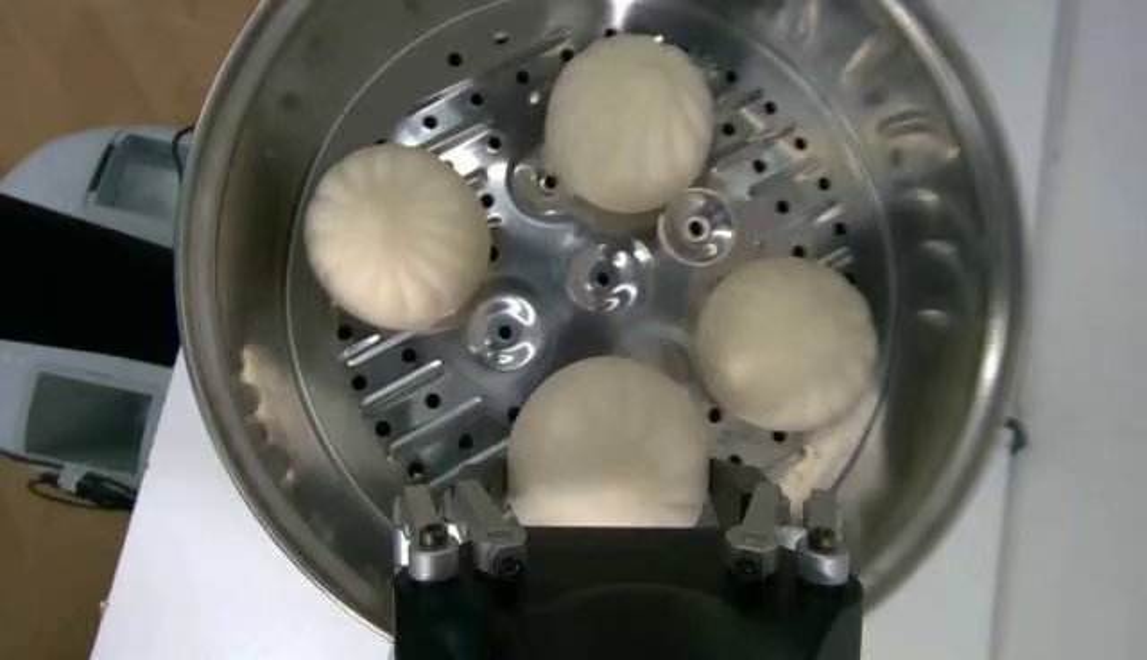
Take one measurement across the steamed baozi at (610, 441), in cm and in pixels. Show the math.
Physical size ~ 7.7 cm
Endpoints: (511, 441), (708, 441)
Size in the image = 708 - 511 = 197 px
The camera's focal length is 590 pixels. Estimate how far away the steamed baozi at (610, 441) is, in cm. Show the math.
Depth = focal length * physical size / size in the image = 590 * 7.7 / 197 = 23.1 cm
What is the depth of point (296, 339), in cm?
25.8
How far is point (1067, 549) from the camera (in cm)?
38.3
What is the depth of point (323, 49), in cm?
23.3
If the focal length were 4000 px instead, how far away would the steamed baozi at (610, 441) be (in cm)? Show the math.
Depth = focal length * physical size / size in the image = 4000 * 7.7 / 197 = 156.3 cm
